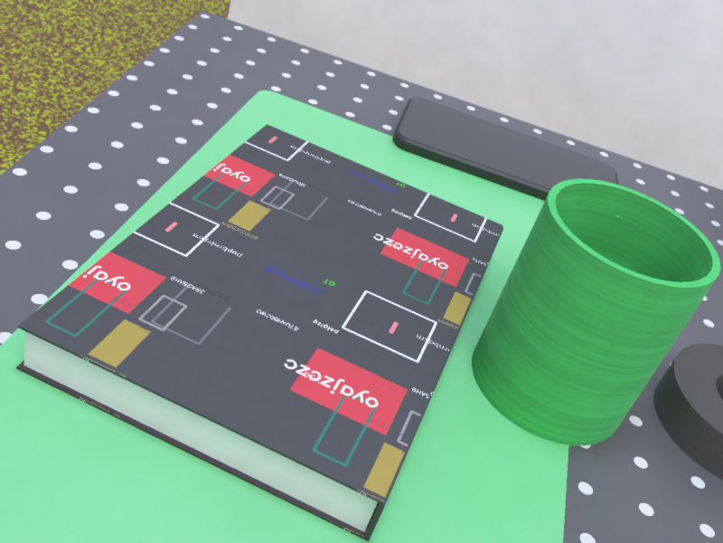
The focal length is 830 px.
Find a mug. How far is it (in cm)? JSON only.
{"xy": [590, 310], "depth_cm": 29.4}
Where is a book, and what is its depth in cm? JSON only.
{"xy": [276, 323], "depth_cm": 31.0}
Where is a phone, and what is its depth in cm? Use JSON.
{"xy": [492, 150], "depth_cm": 50.9}
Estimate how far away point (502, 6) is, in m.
0.653
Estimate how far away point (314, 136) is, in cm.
47.9
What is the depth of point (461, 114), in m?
0.540
